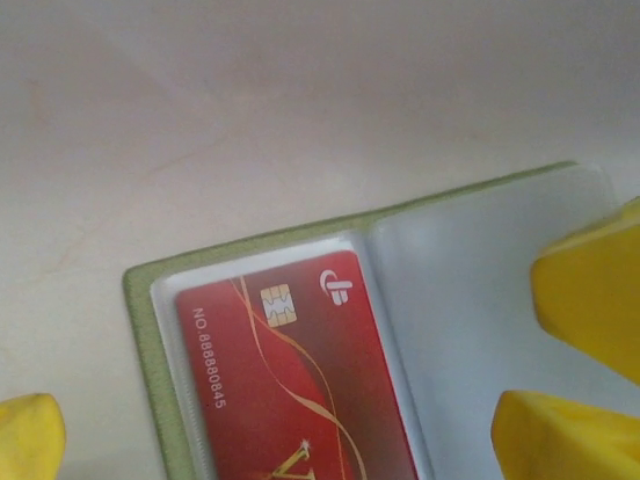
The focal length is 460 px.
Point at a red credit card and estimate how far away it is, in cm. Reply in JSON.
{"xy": [296, 391], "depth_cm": 12.7}
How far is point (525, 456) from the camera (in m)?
0.082
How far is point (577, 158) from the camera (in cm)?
17.5
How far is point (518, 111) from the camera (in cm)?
17.4
